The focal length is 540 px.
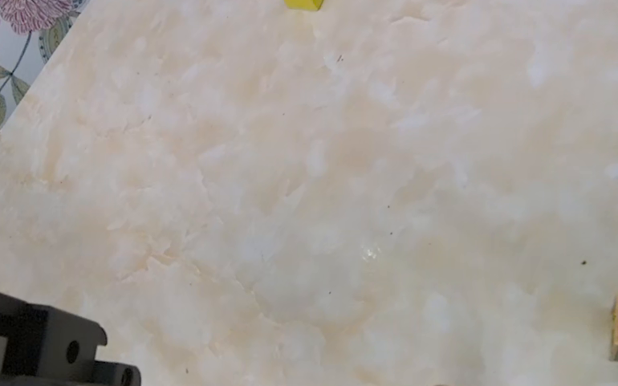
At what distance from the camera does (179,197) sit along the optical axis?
40.7cm

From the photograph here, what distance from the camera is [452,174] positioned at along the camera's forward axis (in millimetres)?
325

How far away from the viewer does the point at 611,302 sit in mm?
264

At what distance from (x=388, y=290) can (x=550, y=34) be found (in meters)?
0.164

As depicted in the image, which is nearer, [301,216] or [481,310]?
[481,310]

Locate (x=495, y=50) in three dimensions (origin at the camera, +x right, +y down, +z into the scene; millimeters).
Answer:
(109, -76, 347)

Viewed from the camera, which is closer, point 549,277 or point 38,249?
point 549,277

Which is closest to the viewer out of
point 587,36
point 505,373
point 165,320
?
point 505,373

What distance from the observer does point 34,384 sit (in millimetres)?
111

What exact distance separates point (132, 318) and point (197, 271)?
0.203 ft

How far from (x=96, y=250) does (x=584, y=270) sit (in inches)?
13.43

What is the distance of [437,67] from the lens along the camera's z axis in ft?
1.177

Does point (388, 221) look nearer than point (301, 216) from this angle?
Yes

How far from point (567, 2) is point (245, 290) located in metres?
0.247

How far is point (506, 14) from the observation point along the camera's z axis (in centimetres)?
35.4

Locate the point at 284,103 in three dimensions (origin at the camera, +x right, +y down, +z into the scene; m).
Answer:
(-0.020, -0.057, 0.401)

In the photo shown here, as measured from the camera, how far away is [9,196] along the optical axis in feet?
1.640

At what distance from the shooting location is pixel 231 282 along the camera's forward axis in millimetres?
357

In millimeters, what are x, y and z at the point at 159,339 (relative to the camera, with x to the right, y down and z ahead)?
(-107, 96, 362)

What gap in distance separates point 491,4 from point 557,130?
0.093 m

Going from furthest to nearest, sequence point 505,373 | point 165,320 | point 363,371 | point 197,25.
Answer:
point 197,25, point 165,320, point 363,371, point 505,373

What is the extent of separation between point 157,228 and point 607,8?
1.023 feet

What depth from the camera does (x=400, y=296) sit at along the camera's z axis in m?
0.306
